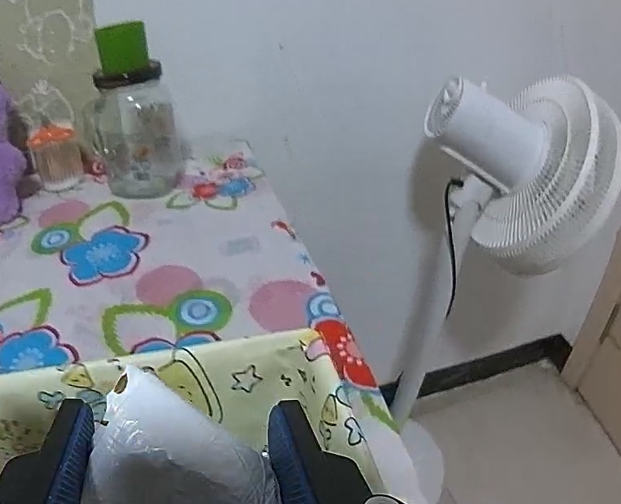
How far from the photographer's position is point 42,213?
0.49 m

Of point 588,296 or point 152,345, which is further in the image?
point 588,296

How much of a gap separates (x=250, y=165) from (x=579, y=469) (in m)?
1.08

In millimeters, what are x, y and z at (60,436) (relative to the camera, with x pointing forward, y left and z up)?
(87, 50, -38)

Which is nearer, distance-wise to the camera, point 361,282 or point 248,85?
point 248,85

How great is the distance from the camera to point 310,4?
23.76 inches

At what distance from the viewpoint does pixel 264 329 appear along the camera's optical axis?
0.36 meters

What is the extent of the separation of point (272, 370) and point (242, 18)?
0.51 m

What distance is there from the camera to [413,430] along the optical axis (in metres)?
1.10

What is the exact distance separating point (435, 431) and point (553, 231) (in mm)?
733

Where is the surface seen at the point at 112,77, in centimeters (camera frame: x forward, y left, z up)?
(44.5, 18.7, 17.8)

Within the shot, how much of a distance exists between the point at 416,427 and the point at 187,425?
1.11 metres

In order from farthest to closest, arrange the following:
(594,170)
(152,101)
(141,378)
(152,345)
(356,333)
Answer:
1. (356,333)
2. (594,170)
3. (152,101)
4. (152,345)
5. (141,378)

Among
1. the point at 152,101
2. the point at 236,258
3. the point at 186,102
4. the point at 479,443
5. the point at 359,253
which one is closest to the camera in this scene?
the point at 236,258

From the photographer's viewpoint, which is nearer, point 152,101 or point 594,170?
point 152,101

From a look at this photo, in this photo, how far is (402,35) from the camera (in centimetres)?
66.7

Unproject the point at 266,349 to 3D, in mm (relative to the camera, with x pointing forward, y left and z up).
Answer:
(209, 18, -41)

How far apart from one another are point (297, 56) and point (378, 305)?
487 mm

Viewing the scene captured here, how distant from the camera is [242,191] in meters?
0.53

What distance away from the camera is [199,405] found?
210mm

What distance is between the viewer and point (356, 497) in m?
0.08

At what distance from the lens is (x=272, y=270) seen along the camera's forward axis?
414mm

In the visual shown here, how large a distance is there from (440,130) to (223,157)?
275 millimetres
